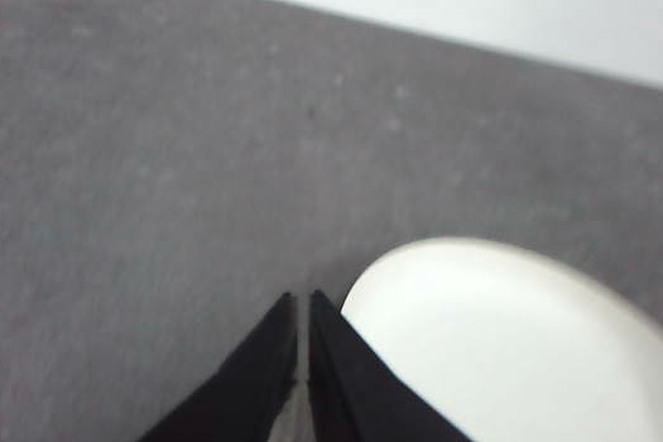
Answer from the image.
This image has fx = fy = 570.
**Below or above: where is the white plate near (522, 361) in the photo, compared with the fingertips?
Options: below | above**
below

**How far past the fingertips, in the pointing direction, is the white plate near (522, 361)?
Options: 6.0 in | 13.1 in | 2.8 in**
6.0 in

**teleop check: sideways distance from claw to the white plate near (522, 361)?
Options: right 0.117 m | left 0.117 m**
right 0.117 m

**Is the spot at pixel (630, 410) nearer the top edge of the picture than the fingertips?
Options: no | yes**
no

